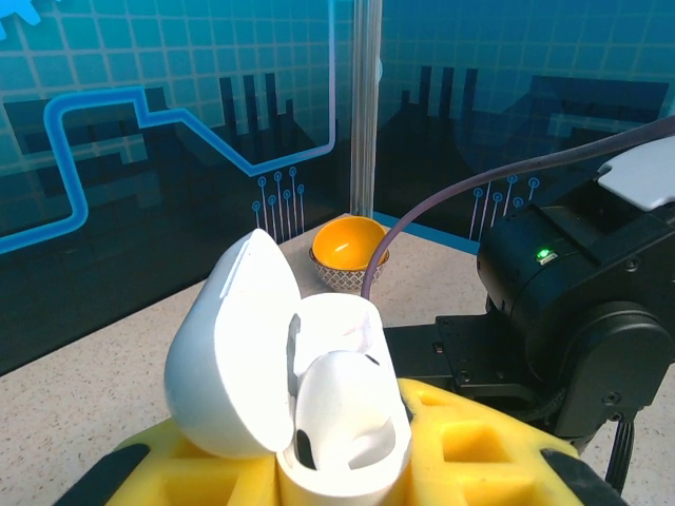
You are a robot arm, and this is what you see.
Can you tell how far the spot at x=230, y=211 is from the camera?
Answer: 26.5 inches, roughly.
Can you tell how far the spot at x=515, y=355 is from the camera?
Answer: 7.5 inches, roughly.
Can you tell how far the spot at x=416, y=106 is from the camera?
Answer: 30.5 inches, roughly.
Can you tell how far the spot at x=495, y=102 is from the camera?
Answer: 26.8 inches, roughly.
Can you tell how far the spot at x=105, y=312 is from the camera?
Answer: 21.9 inches, roughly.
Can you tell how far the spot at x=206, y=37 is from the camera?
Answer: 21.8 inches, roughly.
What's the as-the-crow-flies distance from the spot at x=495, y=102 to the spot at x=416, y=106?
Answer: Close to 5.9 inches.
From this vantage point, how far off is the spot at x=151, y=394?
Answer: I'd say 17.8 inches.
